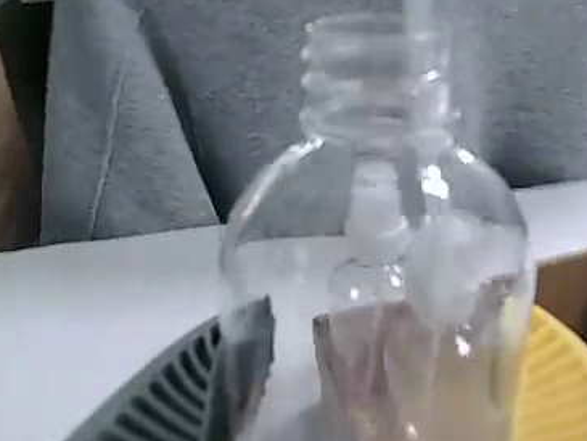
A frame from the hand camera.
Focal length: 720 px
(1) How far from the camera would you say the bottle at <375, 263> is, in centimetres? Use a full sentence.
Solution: From the lens, the bottle at <375, 263> is about 8.7 centimetres away.
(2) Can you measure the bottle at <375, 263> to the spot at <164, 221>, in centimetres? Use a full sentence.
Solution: The estimated distance from the spot at <164, 221> to the bottle at <375, 263> is 44.6 centimetres.
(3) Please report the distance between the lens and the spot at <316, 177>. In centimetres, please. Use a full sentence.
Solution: The spot at <316, 177> appears at a camera distance of 8.9 centimetres.
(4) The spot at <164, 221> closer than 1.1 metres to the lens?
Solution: yes
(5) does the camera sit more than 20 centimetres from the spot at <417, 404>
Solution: no
